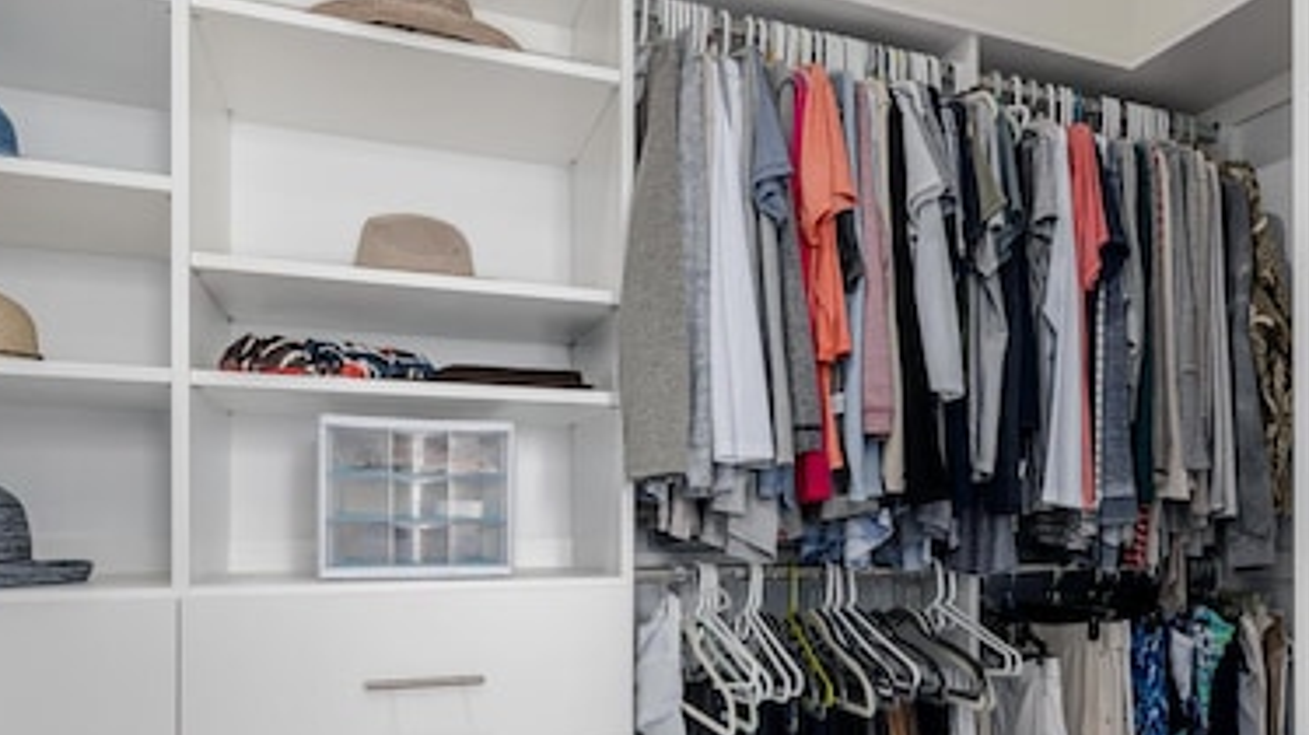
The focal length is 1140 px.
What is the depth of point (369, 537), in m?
1.658
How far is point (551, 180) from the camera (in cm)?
195.9
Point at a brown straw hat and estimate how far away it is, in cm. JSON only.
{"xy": [418, 5], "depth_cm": 157.3}
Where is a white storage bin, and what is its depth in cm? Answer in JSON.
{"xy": [414, 495], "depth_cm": 167.7}
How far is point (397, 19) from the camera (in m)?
1.558
